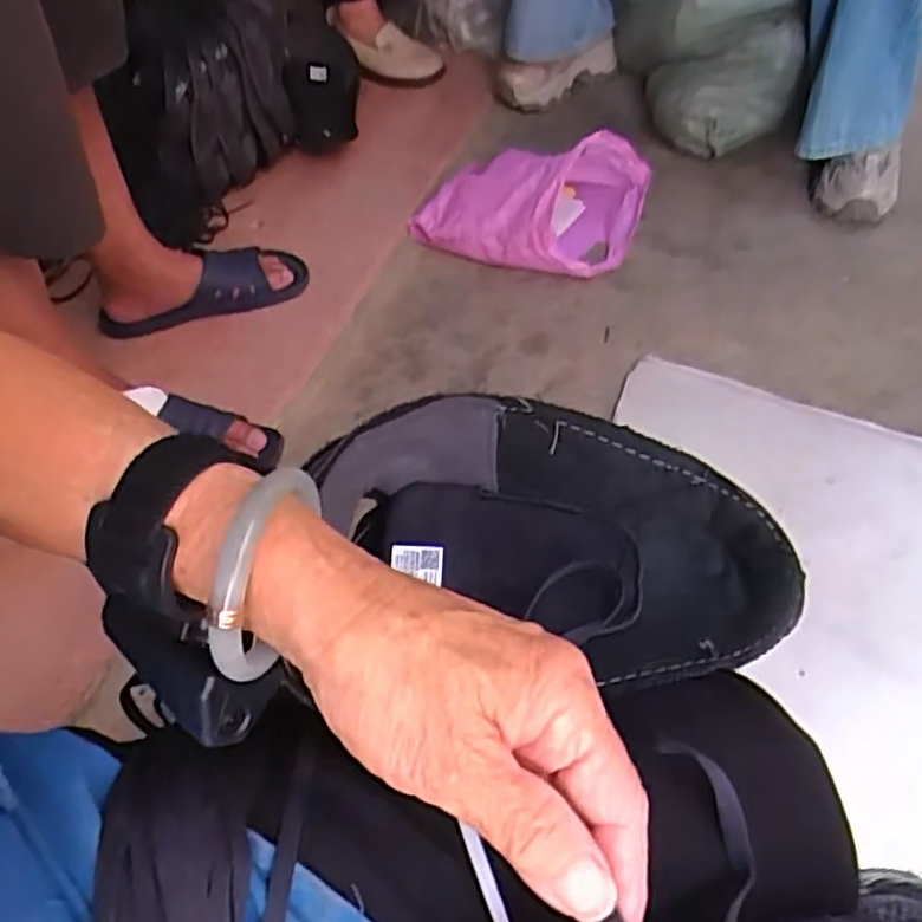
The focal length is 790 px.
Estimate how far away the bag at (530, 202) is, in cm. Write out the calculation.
Edge pixels: (411, 217), (629, 248)
Physical size ≈ 28.5 cm
Size in pixels = √((629 − 411)² + (248 − 217)²) = 220 px
Depth = focal length × physical size / size in pixels = 790 × 28.5 / 220 = 102.3 cm
